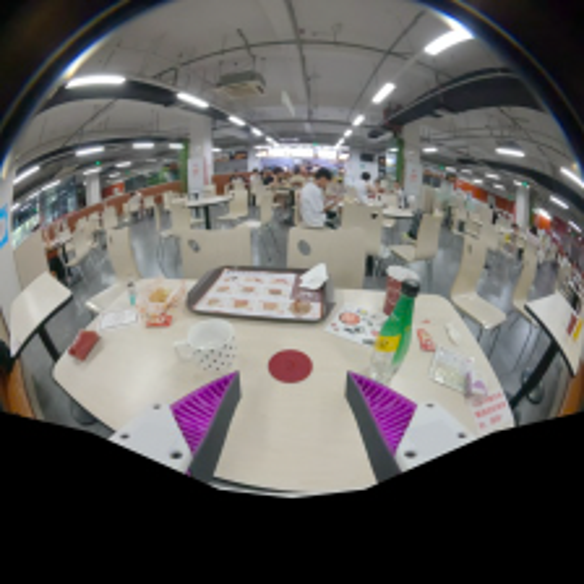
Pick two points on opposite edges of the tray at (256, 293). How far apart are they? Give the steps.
Physical size ~ 40.5 cm
Opposite edges: (191, 290), (327, 297)
Apparent size = sqrt((327 - 191)**2 + (297 - 290)**2) = 136 px
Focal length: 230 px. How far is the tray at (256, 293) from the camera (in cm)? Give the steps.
Distance = focal length * physical size / apparent size = 230 * 40.5 / 136 = 68.5 cm
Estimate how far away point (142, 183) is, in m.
5.629
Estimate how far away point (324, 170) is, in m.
2.349
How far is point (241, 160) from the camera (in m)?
6.288
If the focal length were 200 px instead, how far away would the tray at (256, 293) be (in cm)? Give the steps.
Distance = focal length * physical size / apparent size = 200 * 40.5 / 136 = 59.6 cm
